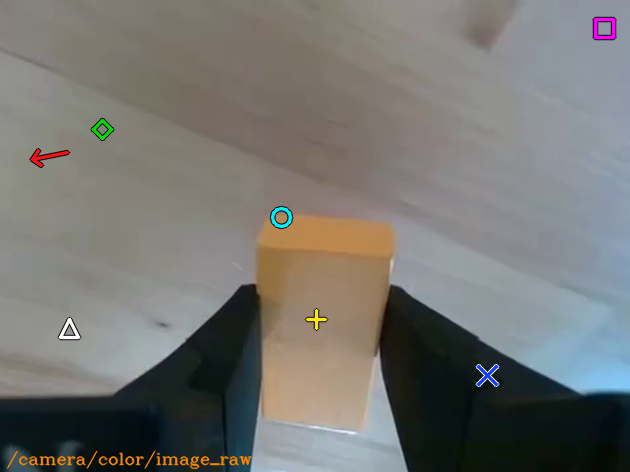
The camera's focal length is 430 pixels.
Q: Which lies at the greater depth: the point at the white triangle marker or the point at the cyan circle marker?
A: Comparing the point at the white triangle marker with the point at the cyan circle marker, the object at greater depth is the point at the white triangle marker.
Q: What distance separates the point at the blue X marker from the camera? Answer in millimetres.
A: From the lens, the point at the blue X marker is about 64 millimeters away.
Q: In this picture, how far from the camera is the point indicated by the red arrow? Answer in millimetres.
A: In camera coordinates, the point indicated by the red arrow has a depth of 104 millimeters.
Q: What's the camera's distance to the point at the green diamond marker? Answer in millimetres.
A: The scene depth at the point at the green diamond marker is 103 millimeters.
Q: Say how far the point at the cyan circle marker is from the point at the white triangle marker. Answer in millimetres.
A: A straight line from the point at the cyan circle marker to the point at the white triangle marker would be 88 millimeters long.
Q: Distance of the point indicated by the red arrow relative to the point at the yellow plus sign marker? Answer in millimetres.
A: The estimated distance from the point indicated by the red arrow to the point at the yellow plus sign marker is 83 millimeters.
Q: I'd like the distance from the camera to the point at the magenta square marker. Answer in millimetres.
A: The depth of the point at the magenta square marker is 107 millimeters.
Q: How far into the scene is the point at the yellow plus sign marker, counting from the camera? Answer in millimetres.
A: The scene depth at the point at the yellow plus sign marker is 95 millimeters.
